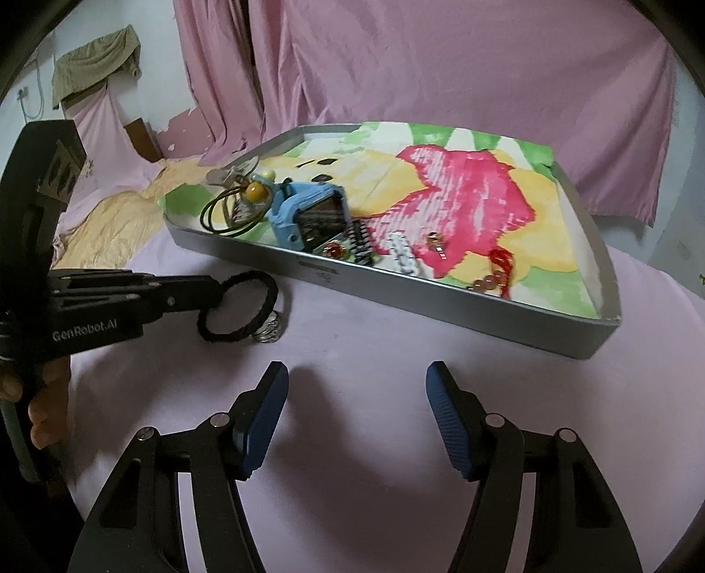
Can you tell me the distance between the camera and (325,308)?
15.2 cm

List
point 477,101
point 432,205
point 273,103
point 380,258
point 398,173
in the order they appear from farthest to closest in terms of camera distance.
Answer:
point 273,103 → point 477,101 → point 398,173 → point 432,205 → point 380,258

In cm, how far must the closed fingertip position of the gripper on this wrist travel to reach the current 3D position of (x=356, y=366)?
0.3

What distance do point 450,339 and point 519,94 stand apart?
0.866 metres

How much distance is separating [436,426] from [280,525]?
0.082 meters

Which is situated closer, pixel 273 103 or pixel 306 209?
pixel 306 209

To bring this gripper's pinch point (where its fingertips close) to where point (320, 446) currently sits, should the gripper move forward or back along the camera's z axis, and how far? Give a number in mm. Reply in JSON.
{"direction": "back", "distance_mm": 24}

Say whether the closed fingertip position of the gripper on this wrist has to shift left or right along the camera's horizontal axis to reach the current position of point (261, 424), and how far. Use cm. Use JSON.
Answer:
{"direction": "left", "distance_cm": 3.1}

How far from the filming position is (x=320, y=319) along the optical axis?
0.483 feet

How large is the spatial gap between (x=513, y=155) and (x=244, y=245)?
0.283 m

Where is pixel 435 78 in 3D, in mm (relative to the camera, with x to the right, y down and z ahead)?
(248, -666, 596)

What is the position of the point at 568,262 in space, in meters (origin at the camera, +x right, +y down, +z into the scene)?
(0.155, -0.025, 0.150)

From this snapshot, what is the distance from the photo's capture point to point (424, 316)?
14.1cm

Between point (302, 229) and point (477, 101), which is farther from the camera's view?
point (477, 101)

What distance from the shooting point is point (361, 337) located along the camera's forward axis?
0.138 metres

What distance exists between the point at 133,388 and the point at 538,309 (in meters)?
0.231

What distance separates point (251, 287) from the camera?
0.167 meters

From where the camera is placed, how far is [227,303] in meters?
0.162

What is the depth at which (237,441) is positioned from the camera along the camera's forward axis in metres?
0.064

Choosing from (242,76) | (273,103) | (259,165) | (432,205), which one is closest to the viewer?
(432,205)

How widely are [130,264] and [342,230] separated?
0.231 meters

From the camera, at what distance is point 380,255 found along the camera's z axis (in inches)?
6.71

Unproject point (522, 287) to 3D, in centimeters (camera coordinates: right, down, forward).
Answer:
(10.2, -0.6, 14.2)

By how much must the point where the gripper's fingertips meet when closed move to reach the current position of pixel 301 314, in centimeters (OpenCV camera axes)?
(-3.1, -2.7, 2.1)

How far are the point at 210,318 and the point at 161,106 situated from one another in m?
2.258

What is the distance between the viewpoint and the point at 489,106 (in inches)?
23.52

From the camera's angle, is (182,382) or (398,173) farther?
(398,173)
